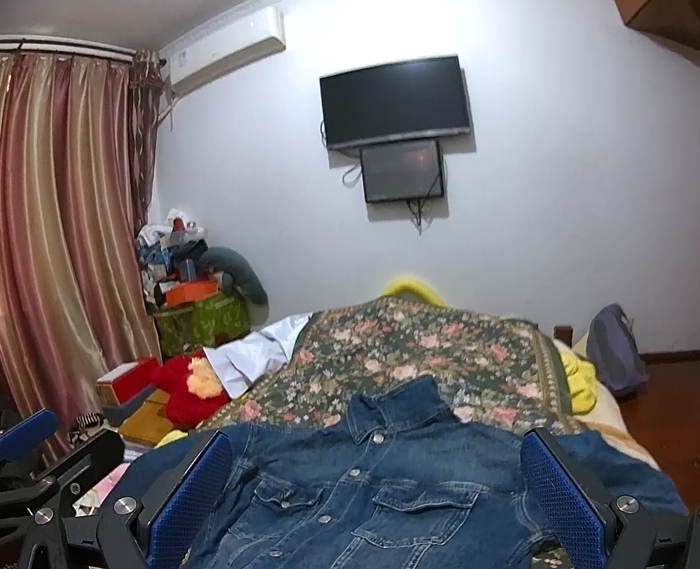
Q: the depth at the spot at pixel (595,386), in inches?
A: 23.4 inches.
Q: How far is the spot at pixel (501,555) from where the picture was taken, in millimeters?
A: 210 millimeters.
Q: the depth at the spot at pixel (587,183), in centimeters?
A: 138.6 centimeters.
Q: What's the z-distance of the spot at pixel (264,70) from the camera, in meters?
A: 1.793 meters.
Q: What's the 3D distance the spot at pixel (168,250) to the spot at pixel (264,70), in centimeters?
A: 125.1 centimeters.
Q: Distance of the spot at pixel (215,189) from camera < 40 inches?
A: No.
